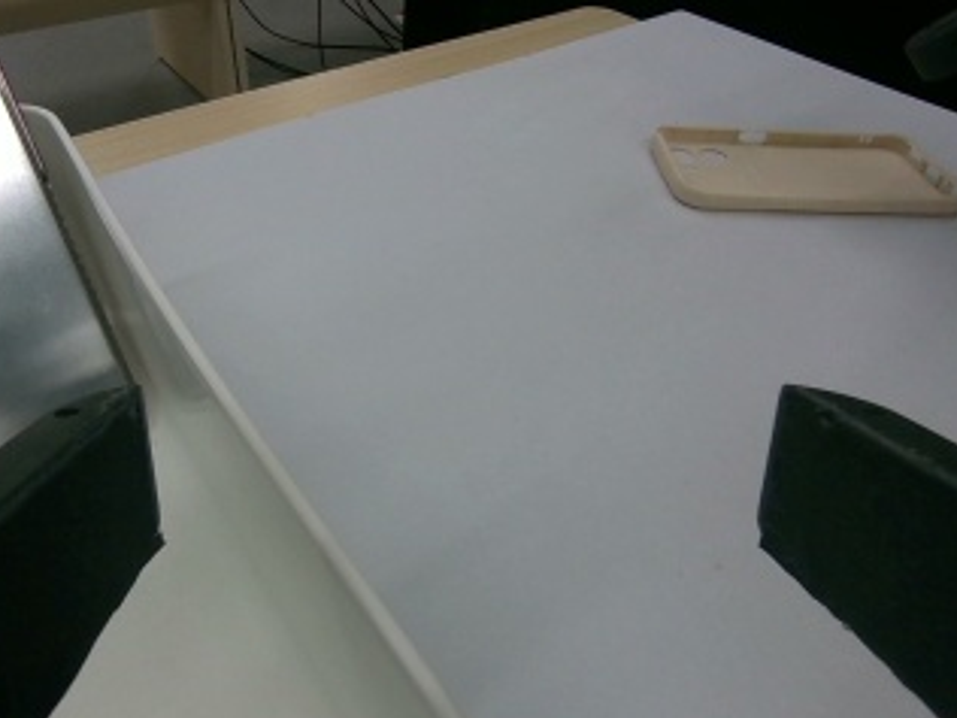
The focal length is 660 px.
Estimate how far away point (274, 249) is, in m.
0.332
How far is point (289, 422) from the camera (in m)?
0.258
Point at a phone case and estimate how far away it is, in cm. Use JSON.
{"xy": [810, 171], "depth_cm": 40.7}
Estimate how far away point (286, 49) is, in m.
2.055
